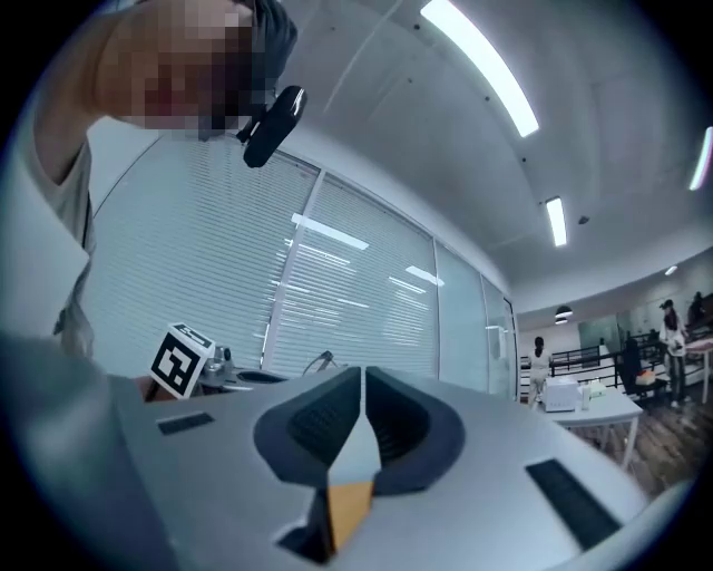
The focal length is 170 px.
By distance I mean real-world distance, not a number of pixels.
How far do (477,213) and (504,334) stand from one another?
83.16 inches

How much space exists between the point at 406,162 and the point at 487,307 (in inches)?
81.88

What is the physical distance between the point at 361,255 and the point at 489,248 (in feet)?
10.171

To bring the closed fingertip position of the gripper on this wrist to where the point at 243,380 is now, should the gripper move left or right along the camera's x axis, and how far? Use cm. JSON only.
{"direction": "left", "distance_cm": 14.0}

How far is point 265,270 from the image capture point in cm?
67.1

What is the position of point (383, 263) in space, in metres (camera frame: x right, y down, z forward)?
(0.133, -0.132, 1.066)

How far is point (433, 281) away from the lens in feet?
4.357

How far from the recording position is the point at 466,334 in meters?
1.431

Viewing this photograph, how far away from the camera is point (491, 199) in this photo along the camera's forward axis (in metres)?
2.196

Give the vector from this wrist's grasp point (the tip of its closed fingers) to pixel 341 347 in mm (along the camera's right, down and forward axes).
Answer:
(-95, 247, 658)

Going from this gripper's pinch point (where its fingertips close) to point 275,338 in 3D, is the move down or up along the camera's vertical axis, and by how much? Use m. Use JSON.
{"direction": "down", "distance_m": 0.167}

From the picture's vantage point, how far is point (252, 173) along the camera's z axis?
28.45 inches

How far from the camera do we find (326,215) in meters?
0.921

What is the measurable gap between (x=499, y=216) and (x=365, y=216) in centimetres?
295.0

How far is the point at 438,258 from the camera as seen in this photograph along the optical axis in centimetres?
145.9

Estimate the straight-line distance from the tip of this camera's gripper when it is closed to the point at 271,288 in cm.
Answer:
68.1

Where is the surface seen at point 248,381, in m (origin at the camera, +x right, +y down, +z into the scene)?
(-0.141, 0.121, 0.167)

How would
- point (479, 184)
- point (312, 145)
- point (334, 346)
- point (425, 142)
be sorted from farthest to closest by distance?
point (479, 184) → point (425, 142) → point (312, 145) → point (334, 346)

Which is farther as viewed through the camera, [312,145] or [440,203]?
[440,203]

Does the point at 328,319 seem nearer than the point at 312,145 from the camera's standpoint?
Yes

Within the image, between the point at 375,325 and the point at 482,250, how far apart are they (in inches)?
102.29

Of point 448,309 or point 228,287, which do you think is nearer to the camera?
point 228,287

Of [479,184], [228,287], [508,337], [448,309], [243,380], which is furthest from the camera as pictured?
[508,337]

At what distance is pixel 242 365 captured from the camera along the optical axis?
0.527 metres

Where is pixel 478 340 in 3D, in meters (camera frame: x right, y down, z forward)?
(1.258, 0.616, 1.572)

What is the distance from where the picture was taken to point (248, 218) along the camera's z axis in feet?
2.214

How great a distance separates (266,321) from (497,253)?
4068mm
